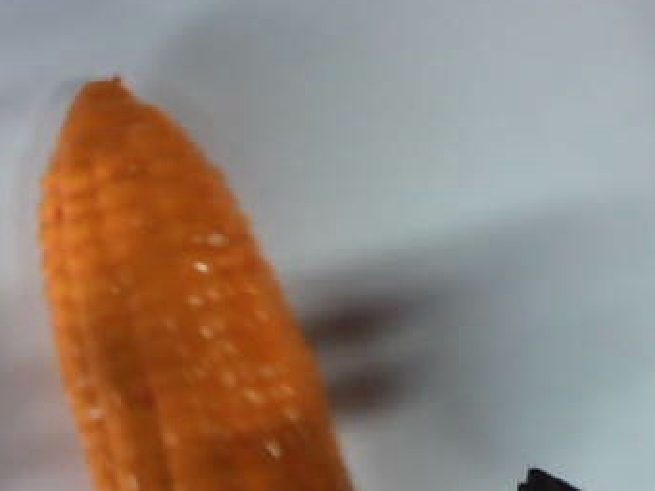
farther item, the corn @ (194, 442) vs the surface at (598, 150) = The surface at (598, 150).
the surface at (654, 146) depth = 8.0 inches.
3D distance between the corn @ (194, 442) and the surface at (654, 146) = 5.1 inches.
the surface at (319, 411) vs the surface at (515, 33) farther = The surface at (515, 33).
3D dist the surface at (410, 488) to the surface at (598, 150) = 3.3 inches.
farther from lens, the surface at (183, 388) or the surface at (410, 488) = The surface at (410, 488).
